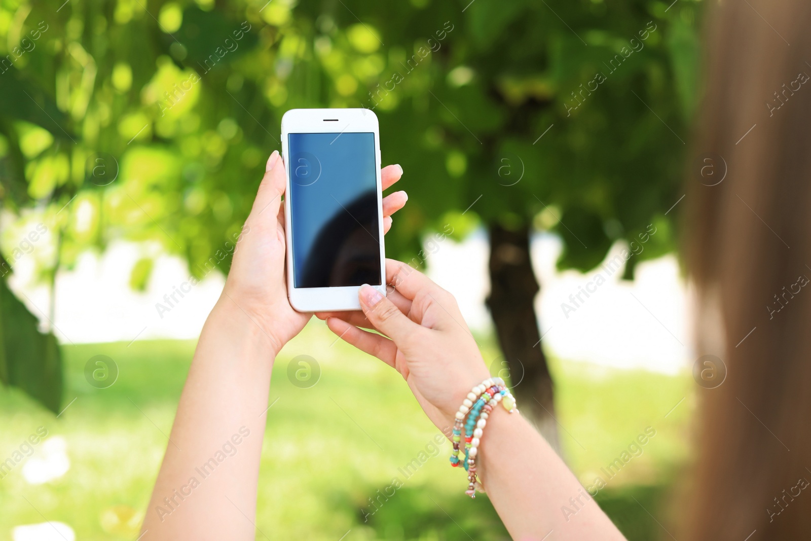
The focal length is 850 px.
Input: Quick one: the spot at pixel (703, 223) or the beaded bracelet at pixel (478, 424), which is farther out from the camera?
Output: Looks like the beaded bracelet at pixel (478, 424).
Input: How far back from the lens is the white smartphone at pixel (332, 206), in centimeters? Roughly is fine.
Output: About 60 cm from the camera.
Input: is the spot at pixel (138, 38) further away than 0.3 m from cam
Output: yes
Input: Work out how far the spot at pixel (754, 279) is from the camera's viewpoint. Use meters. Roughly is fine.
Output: That's 0.38 m.
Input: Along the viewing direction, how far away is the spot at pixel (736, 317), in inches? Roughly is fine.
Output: The camera is 15 in from the spot at pixel (736, 317).
